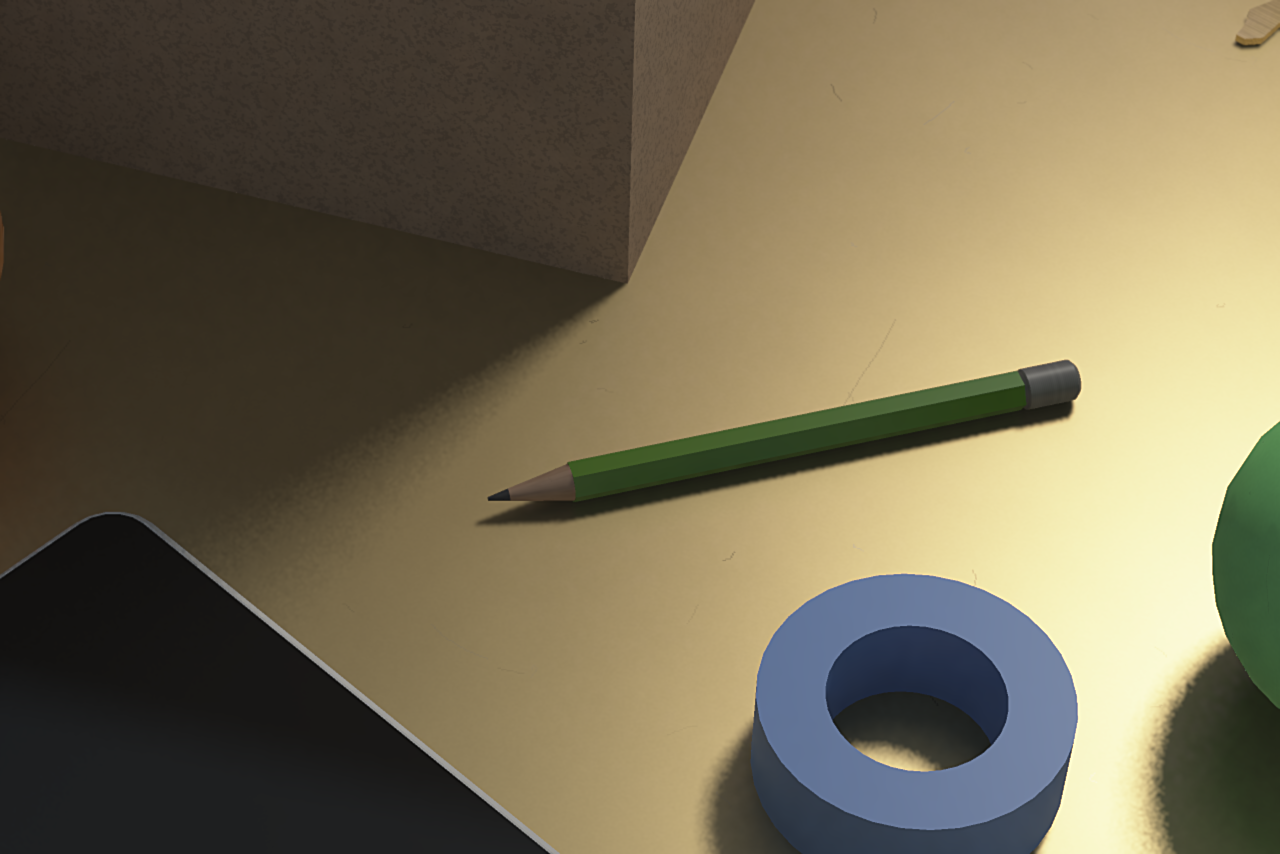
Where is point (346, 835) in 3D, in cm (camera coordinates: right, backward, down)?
(-5.0, -50.4, 7.0)

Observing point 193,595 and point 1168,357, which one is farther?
point 1168,357

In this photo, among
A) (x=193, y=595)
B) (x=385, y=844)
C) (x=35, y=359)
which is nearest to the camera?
(x=385, y=844)

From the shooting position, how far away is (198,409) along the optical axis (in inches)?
22.94

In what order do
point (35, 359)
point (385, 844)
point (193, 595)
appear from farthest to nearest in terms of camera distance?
point (35, 359) > point (193, 595) > point (385, 844)

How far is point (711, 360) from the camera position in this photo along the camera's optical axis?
0.595 meters

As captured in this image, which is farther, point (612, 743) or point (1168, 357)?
point (1168, 357)

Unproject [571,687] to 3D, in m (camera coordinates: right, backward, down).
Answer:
(-0.012, -0.537, 0.047)

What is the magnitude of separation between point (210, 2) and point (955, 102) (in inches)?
6.61

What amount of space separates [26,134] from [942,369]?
0.666 ft

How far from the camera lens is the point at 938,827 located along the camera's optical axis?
49.5 centimetres

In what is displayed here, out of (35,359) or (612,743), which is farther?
(35,359)

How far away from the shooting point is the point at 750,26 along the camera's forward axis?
2.189 feet

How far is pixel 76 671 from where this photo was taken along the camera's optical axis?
527 mm

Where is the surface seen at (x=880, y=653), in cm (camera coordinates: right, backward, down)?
(4.3, -52.9, 4.1)

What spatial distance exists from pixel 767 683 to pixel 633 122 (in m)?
0.125

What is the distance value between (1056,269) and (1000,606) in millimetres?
111

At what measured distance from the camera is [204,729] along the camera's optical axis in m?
0.519

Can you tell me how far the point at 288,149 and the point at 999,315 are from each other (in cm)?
15.1

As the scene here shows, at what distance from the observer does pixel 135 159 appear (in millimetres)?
628

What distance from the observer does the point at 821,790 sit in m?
0.500

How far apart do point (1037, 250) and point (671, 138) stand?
0.264 feet

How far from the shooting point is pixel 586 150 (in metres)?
0.586
